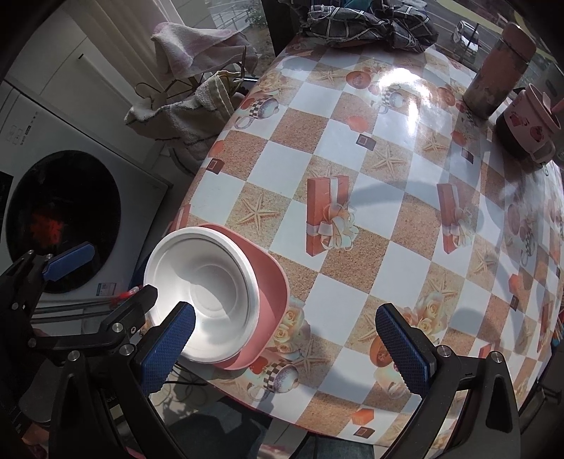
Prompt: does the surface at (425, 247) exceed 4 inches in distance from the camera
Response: Yep.

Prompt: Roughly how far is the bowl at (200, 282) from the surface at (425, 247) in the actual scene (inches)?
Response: 10.8 inches.

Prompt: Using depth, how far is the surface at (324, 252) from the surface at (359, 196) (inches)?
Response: 3.1 inches.

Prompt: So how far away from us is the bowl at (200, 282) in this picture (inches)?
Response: 9.3 inches.

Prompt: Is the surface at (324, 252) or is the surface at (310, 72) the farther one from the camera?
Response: The surface at (310, 72).

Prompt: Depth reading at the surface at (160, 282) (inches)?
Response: 8.5 inches.

